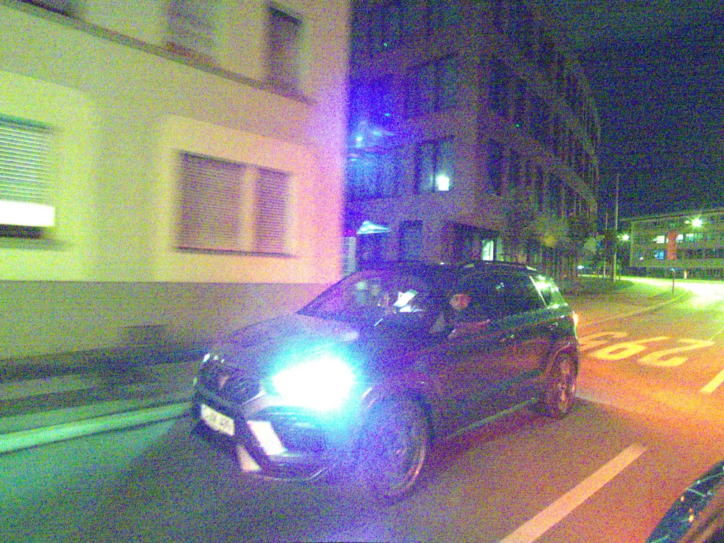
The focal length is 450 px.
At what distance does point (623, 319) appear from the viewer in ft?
44.7

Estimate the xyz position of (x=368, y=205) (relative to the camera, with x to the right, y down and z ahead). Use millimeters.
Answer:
(337, -3816, 27112)

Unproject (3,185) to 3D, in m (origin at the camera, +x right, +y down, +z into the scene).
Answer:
(-4.98, -1.14, 5.97)

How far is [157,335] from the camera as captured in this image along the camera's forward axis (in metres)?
7.25

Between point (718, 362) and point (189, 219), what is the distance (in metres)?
9.13

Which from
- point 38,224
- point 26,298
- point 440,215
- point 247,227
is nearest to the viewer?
point 26,298

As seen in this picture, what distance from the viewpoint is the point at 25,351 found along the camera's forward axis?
19.6 feet

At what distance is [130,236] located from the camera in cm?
693

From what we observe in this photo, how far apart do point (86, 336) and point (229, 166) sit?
3709 millimetres

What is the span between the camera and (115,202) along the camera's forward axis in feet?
22.1

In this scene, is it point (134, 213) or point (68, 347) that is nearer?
point (68, 347)

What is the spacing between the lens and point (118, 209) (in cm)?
679

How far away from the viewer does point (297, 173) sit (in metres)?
9.09

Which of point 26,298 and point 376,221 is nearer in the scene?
point 26,298

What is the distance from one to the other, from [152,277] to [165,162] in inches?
72.4

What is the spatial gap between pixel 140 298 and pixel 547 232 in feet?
93.6

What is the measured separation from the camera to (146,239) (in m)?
7.09

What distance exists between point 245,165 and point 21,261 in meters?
3.97

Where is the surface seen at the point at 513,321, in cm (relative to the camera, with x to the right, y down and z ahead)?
(138, 44, 418)

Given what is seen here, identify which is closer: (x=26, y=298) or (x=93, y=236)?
(x=26, y=298)

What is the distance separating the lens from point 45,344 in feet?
20.1

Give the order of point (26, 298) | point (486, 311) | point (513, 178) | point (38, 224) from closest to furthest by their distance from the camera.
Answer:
point (486, 311) < point (26, 298) < point (38, 224) < point (513, 178)

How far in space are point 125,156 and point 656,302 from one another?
2027 cm
